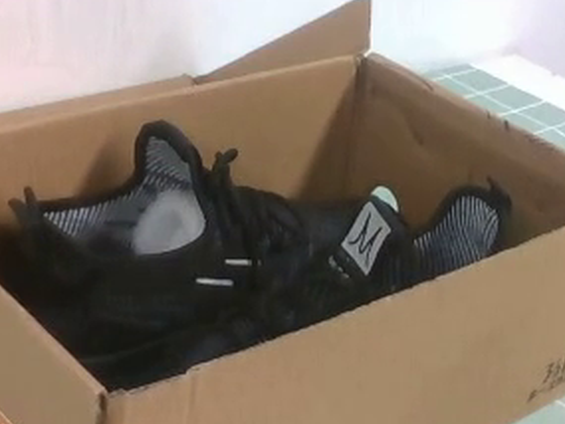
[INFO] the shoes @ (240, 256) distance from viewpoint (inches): 24.5
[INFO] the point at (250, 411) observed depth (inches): 18.6
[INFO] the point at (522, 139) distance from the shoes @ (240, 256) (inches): 6.7
